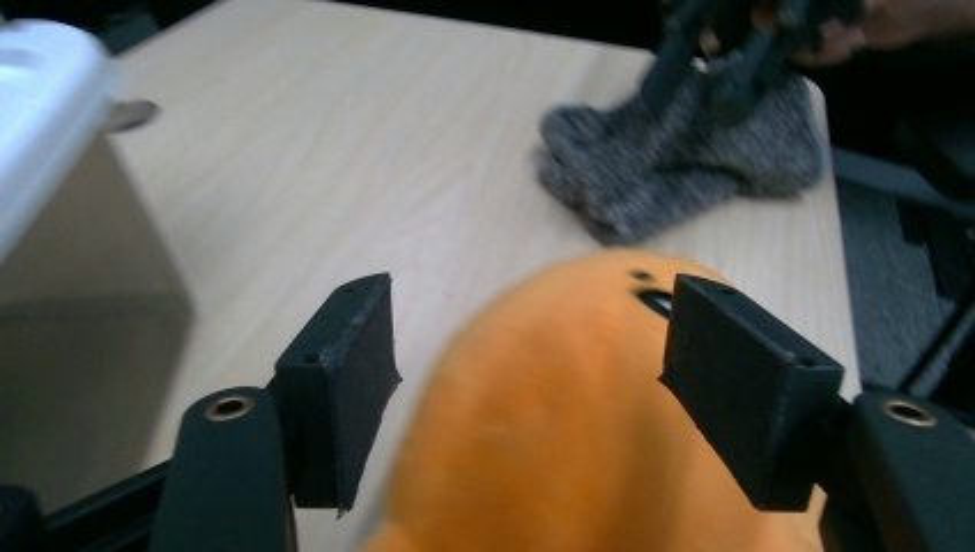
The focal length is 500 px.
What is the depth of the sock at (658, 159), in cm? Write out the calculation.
Physical size ≈ 16.8 cm
Endpoints: (546, 186), (814, 123)
Size in pixels = √((814 - 546)² + (186 - 123)²) = 275 px
Depth = focal length × physical size / size in pixels = 500 × 16.8 / 275 = 30.5 cm
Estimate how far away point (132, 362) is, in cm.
24.4
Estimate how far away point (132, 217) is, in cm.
21.8
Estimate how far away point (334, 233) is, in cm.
30.4
